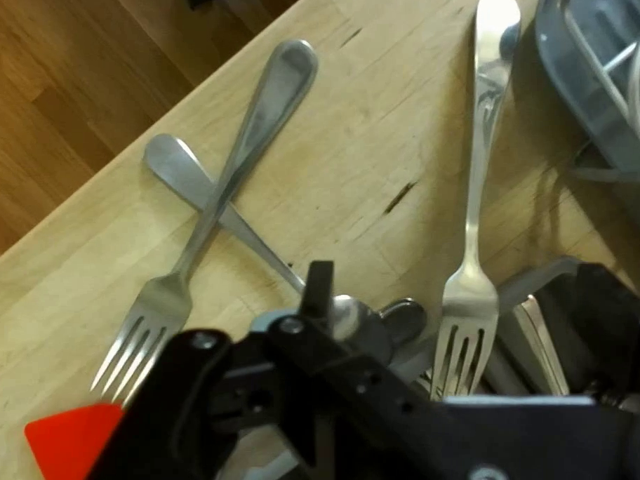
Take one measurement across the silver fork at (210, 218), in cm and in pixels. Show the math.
Physical size ≈ 20.7 cm
Edge pixels: (111, 398), (308, 45)
Size in pixels = sqrt((308 - 111)^2 + (398 - 45)^2) = 404 px
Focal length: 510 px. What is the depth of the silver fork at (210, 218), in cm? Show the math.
Depth = focal length * physical size / size in pixels = 510 * 20.7 / 404 = 26.1 cm
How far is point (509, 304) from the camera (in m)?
0.231
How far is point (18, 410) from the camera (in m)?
0.269
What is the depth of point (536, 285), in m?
0.230
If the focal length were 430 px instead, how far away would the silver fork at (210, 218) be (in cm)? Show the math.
Depth = focal length * physical size / size in pixels = 430 * 20.7 / 404 = 22.0 cm
